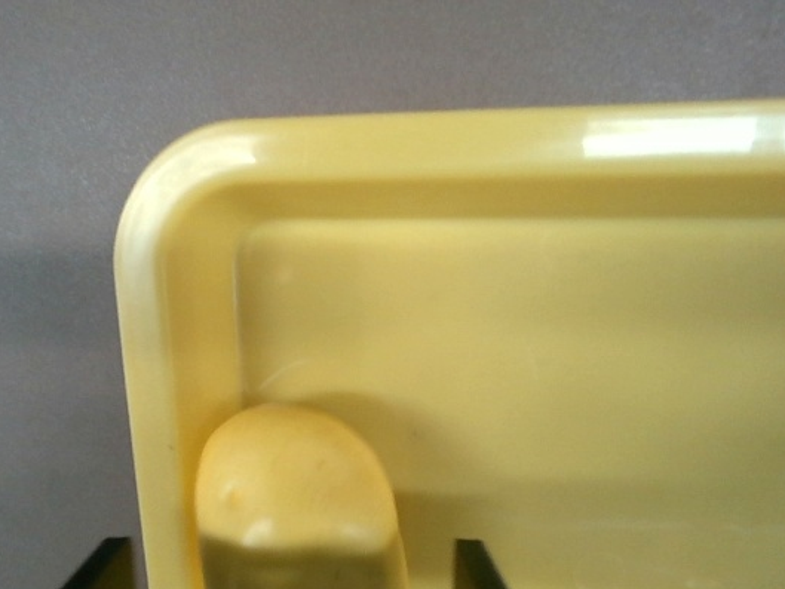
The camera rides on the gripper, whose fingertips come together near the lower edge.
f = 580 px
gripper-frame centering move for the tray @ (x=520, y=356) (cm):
6.5 to the right and 6.3 up
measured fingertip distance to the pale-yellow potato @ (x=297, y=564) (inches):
0.5
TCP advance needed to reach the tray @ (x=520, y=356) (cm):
0.8
